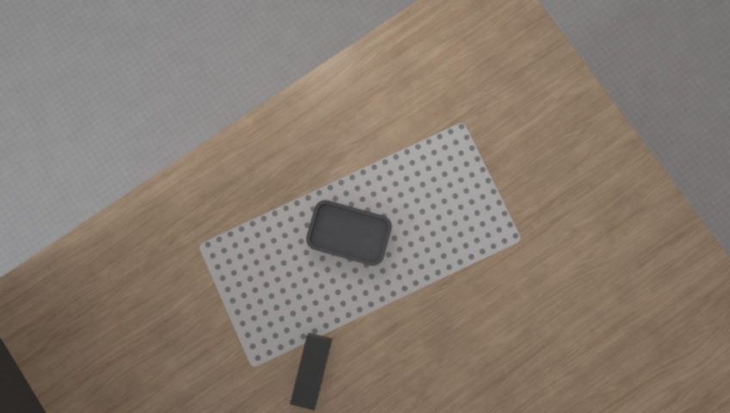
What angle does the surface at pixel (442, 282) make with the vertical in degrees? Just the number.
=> 89
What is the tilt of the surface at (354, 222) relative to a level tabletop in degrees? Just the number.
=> 0
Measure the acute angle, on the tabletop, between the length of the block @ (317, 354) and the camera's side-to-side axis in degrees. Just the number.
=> 76
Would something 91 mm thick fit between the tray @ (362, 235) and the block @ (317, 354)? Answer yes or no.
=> yes
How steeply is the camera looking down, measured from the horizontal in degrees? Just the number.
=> 85
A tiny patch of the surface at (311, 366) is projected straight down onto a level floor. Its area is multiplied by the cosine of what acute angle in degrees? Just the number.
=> 0
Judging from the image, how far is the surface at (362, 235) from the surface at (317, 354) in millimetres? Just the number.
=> 211
